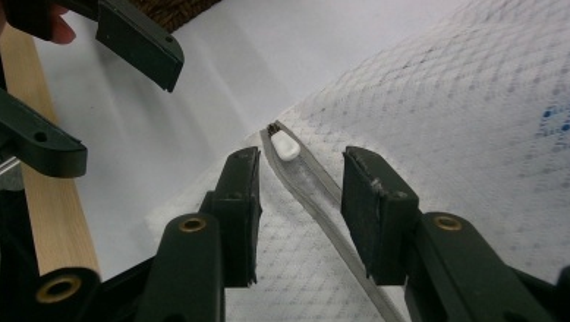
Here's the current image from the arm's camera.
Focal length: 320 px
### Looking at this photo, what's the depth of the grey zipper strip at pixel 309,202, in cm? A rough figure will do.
15

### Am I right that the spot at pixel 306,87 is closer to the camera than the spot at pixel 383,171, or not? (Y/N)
N

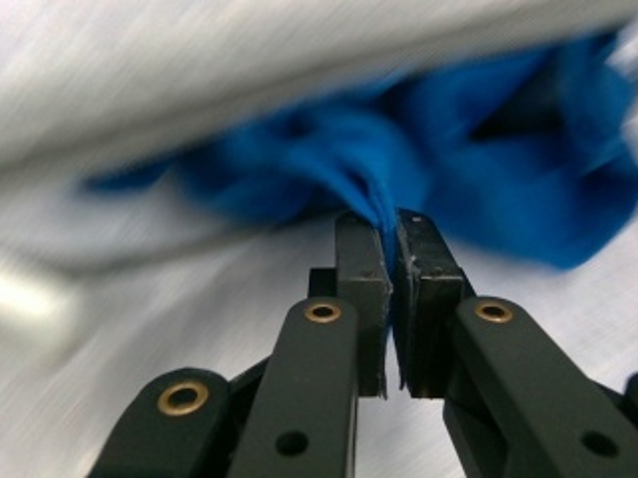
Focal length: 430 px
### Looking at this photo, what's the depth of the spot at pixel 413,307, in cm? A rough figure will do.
8

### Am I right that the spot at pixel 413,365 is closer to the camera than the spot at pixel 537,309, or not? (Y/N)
Y

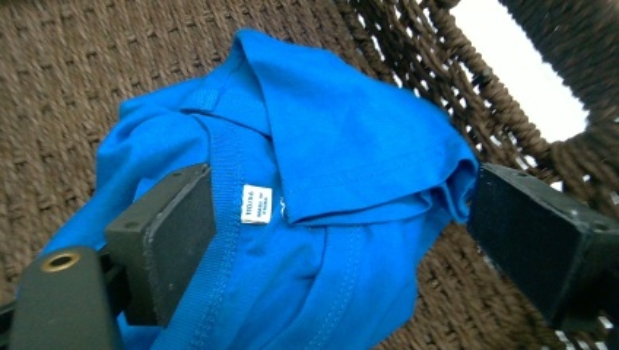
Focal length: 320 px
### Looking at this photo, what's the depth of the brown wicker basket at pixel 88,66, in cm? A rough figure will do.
17

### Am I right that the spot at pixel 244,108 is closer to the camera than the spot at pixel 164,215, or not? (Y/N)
N

